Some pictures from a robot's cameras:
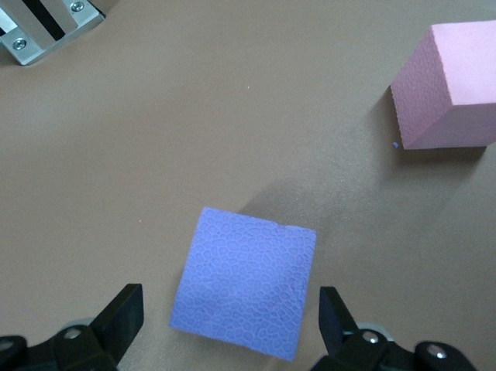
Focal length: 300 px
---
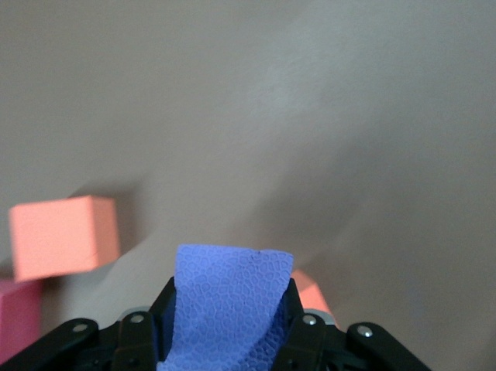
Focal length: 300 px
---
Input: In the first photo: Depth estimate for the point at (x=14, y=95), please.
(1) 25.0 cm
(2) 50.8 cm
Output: 1
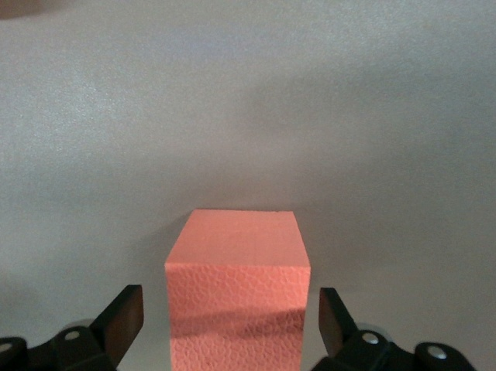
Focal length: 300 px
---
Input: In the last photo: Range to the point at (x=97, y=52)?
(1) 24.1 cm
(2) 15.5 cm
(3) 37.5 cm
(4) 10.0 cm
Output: 2
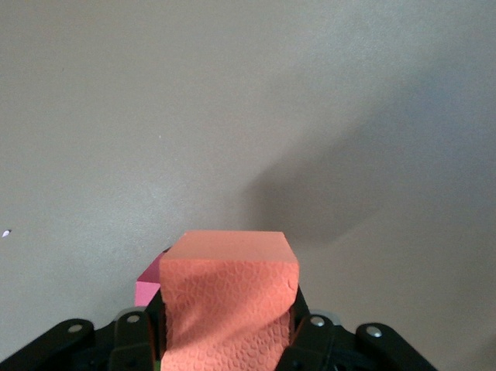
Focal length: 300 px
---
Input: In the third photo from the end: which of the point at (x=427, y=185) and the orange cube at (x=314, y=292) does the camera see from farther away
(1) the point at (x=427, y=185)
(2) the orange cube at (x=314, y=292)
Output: 1
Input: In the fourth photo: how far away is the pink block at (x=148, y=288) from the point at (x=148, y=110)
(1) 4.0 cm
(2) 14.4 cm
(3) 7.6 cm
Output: 2
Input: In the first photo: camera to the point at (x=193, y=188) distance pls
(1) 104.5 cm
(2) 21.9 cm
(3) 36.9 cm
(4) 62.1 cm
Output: 2
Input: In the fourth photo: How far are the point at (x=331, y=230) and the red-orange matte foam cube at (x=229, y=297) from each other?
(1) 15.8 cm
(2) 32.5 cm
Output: 1
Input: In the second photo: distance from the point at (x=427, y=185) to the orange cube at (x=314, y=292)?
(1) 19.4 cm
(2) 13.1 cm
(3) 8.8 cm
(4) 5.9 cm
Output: 1
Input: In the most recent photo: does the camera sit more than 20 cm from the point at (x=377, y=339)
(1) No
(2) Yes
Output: 1
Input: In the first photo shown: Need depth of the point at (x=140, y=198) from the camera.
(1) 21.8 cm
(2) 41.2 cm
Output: 1
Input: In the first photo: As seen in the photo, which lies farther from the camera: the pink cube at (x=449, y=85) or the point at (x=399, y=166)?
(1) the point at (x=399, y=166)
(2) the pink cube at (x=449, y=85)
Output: 1
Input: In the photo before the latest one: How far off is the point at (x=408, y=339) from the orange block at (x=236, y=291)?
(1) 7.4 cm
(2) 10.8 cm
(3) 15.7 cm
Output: 3
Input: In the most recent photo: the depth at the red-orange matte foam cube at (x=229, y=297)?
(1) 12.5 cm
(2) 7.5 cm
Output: 1
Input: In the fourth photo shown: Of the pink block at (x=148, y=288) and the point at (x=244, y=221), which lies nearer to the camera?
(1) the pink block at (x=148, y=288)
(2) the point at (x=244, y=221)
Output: 1
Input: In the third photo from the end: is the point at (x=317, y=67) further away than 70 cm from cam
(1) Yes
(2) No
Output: 2
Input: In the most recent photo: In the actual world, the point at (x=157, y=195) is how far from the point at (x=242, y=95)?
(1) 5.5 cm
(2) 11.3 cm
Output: 2
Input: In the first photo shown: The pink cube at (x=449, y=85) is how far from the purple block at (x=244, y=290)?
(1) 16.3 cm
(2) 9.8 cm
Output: 1
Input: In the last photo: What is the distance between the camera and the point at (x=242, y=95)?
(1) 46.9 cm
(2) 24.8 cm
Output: 2
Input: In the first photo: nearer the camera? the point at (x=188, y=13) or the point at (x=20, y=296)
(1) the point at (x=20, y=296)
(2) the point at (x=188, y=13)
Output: 1
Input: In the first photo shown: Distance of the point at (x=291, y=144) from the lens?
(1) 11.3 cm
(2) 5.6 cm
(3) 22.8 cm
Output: 3
